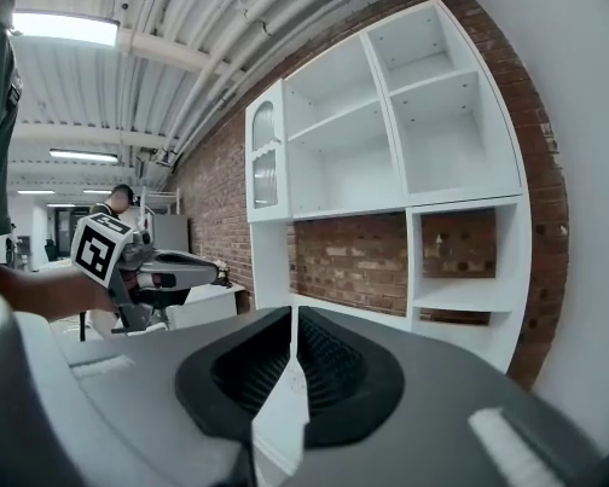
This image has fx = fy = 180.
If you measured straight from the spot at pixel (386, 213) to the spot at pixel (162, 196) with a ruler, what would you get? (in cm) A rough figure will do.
366
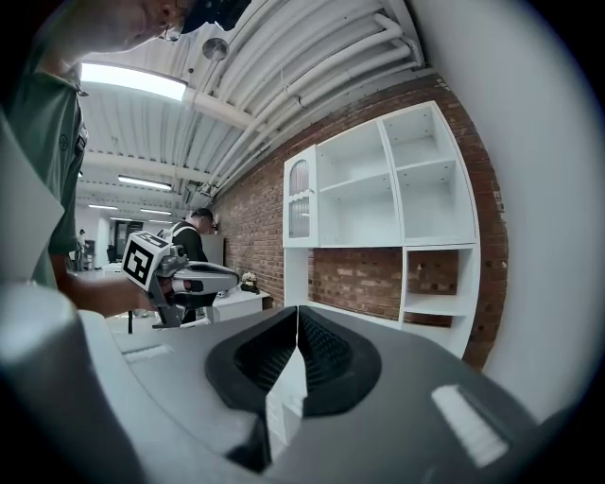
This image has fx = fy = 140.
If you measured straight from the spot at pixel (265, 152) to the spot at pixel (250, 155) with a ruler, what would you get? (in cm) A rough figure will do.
23
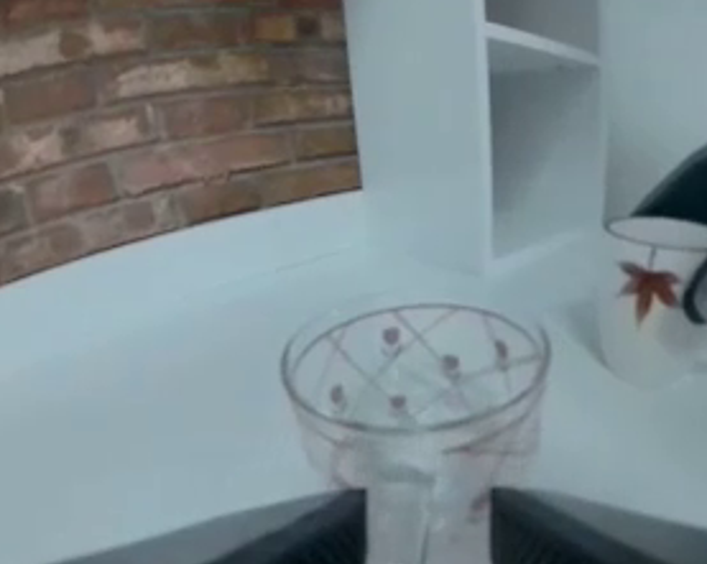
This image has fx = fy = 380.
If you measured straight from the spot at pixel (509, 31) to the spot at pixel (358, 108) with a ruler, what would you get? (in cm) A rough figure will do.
24
